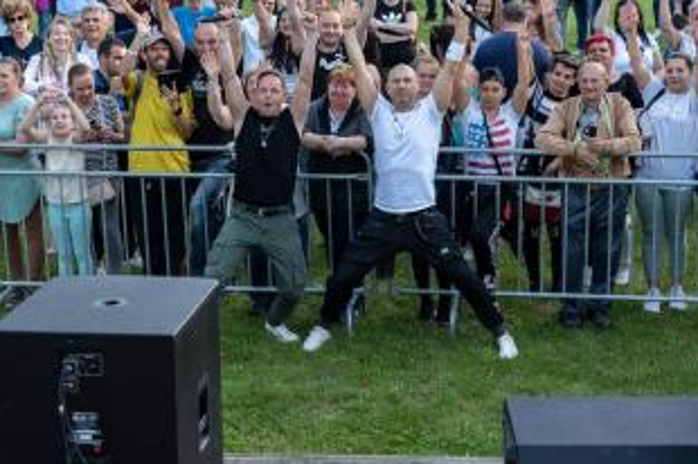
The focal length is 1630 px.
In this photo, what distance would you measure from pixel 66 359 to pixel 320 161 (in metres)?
4.26

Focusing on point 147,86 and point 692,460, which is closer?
point 692,460

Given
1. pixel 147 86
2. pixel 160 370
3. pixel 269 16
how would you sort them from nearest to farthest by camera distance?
pixel 160 370 < pixel 147 86 < pixel 269 16

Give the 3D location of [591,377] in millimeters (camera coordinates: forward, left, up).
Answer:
(9378, -1390, -833)

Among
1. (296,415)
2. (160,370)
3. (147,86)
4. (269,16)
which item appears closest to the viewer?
(160,370)

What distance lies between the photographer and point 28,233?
10.8 meters

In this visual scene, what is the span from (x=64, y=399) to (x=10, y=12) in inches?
311

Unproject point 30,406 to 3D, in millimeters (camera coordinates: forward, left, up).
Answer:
(6314, 1217, -665)

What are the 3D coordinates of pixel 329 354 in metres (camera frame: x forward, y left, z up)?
(9.89, 0.11, -0.74)

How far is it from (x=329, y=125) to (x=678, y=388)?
8.80ft

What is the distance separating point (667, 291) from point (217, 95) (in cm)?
316

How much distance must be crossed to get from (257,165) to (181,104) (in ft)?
4.49

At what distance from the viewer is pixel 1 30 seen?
1440 cm

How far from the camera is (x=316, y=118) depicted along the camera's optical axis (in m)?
10.2

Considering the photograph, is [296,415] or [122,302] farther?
[296,415]

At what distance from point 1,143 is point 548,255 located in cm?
372

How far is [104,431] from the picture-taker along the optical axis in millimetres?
6256

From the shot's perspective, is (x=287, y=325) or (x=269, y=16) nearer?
(x=287, y=325)

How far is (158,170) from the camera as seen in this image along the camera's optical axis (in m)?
10.5

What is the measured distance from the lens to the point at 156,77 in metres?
10.6

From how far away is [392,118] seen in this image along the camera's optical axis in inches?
372

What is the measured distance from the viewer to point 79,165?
412 inches

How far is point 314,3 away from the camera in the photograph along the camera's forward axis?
42.8ft
